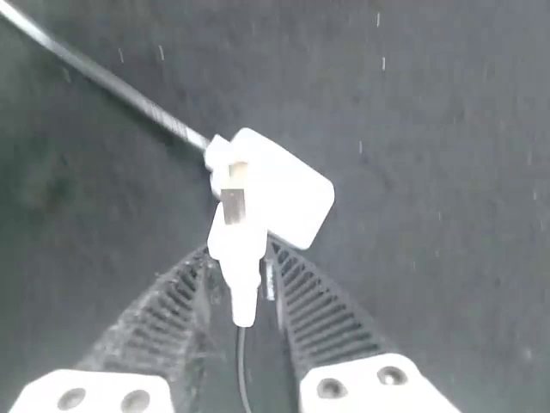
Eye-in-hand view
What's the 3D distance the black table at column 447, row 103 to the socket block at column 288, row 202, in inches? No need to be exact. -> The segment joining the black table at column 447, row 103 and the socket block at column 288, row 202 has a length of 4 in.
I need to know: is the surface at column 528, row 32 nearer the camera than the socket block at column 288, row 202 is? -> no
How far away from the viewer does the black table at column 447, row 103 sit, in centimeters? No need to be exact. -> From the lens, the black table at column 447, row 103 is about 21 cm away.
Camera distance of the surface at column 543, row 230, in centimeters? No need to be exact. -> Seen from the camera, the surface at column 543, row 230 lies at a depth of 23 cm.
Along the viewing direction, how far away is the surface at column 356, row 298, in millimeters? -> The surface at column 356, row 298 lies at roughly 192 mm from the camera.
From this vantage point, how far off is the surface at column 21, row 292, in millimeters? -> The depth of the surface at column 21, row 292 is 151 mm.
